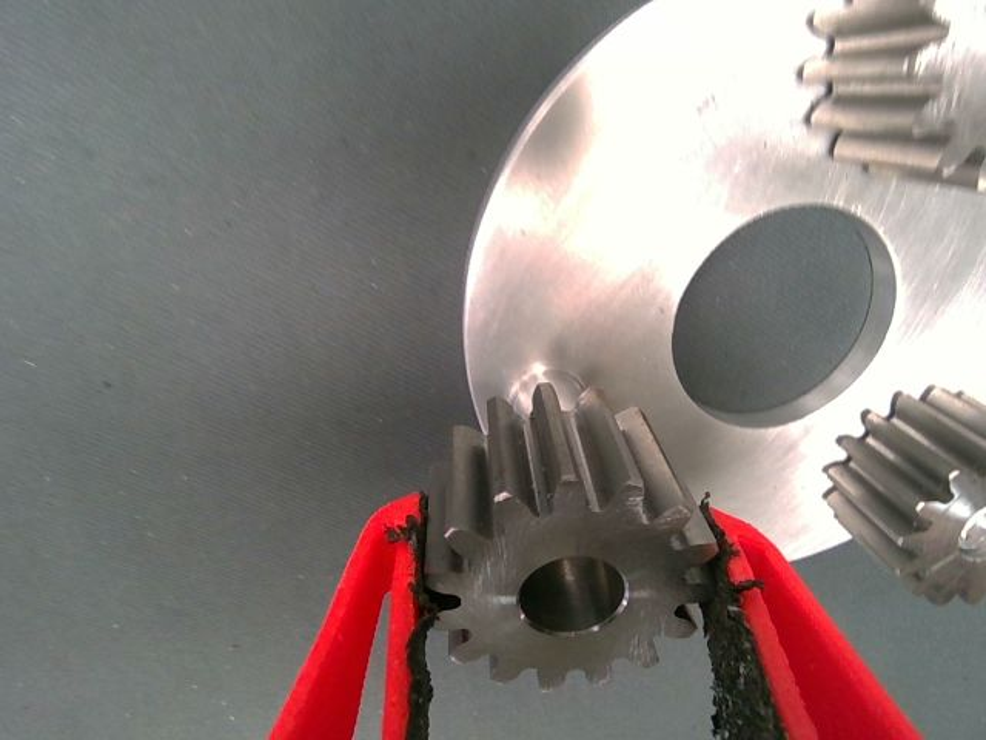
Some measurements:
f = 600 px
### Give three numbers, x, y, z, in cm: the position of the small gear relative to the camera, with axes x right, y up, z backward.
(0.9, -2.2, -8.0)

